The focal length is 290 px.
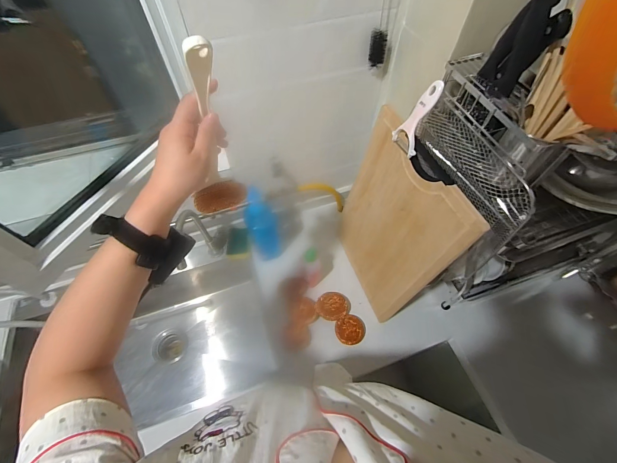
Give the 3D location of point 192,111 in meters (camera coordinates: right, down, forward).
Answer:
(-0.120, -0.125, 0.301)

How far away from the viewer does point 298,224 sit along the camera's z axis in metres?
0.925

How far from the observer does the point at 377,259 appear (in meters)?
0.746

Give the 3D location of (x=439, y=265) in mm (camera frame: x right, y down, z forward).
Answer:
(244, 63, 536)

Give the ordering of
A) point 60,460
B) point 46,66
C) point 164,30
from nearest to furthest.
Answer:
point 60,460 < point 164,30 < point 46,66

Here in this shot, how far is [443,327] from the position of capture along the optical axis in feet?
2.569

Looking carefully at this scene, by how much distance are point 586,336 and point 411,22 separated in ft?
2.824

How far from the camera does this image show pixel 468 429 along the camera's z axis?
0.896 feet

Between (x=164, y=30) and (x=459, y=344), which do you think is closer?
(x=164, y=30)

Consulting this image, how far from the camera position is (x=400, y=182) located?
59.6cm

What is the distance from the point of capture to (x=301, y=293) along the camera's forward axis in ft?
2.543

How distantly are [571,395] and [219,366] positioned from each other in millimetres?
959

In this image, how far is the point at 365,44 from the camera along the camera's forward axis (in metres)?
0.591

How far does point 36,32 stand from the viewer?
0.838 m

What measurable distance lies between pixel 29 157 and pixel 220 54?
609 mm

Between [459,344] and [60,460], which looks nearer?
[60,460]

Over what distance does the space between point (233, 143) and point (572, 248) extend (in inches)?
39.88

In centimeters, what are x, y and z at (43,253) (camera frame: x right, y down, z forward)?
(-48.2, 4.0, 52.5)

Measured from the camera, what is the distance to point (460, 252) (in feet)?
1.595

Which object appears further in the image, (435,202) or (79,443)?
(435,202)

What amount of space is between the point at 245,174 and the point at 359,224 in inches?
13.27

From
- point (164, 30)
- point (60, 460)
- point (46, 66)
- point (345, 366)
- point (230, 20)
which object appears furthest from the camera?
point (46, 66)

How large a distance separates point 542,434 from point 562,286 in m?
0.411
